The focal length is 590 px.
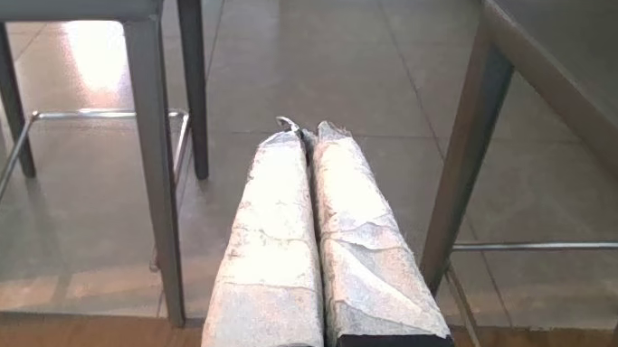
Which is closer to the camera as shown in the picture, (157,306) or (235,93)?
(157,306)

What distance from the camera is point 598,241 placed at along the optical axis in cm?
123.7

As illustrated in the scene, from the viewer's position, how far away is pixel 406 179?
1.381 meters

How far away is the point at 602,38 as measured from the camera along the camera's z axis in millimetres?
608

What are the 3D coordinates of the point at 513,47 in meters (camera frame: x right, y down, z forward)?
(0.221, -0.138, 0.661)

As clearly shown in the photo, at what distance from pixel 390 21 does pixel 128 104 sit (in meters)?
1.062

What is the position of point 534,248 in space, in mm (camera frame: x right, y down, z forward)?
(432, 146, 1169)

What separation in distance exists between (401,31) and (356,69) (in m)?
0.364

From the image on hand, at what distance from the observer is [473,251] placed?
1.190 m

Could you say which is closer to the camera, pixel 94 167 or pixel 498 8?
pixel 498 8

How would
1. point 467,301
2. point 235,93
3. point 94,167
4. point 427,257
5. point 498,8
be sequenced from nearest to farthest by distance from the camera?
point 498,8
point 427,257
point 467,301
point 94,167
point 235,93

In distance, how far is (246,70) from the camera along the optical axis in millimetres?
1807

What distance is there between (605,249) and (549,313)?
8.11 inches

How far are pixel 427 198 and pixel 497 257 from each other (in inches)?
8.12

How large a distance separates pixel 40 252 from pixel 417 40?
144.8cm

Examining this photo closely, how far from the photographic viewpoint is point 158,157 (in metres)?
0.786

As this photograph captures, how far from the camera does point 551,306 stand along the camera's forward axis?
1083 mm

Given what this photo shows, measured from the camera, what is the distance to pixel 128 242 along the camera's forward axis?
1139mm

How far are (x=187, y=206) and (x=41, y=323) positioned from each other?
1.303ft

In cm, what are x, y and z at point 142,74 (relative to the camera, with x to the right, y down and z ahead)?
(-20.8, -12.4, 71.7)

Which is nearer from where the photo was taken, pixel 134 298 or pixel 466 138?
pixel 466 138

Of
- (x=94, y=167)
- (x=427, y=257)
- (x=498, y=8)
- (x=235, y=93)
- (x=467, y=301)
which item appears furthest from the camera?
(x=235, y=93)

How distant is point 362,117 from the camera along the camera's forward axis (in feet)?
5.269
